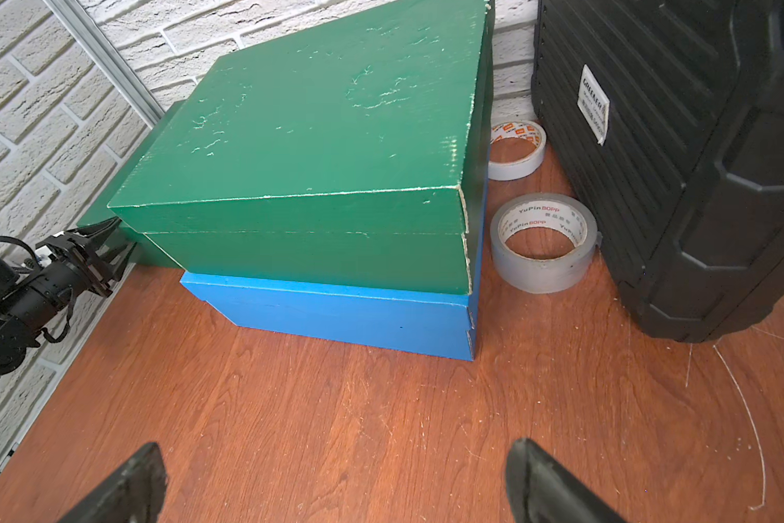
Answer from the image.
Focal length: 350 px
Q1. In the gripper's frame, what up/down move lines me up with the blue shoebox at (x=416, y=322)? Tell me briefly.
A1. The gripper should go 107mm down.

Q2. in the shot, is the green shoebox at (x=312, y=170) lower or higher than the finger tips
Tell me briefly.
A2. The green shoebox at (x=312, y=170) is higher in the shot.

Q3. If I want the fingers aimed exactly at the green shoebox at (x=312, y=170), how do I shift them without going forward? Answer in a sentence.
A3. To line the gripper up with the green shoebox at (x=312, y=170), it should move 24mm left and 31mm up.

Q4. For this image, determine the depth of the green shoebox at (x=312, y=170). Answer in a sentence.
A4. The estimated depth of the green shoebox at (x=312, y=170) from the camera is 253mm.

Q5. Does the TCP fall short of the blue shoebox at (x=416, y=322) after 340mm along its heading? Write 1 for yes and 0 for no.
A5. 0

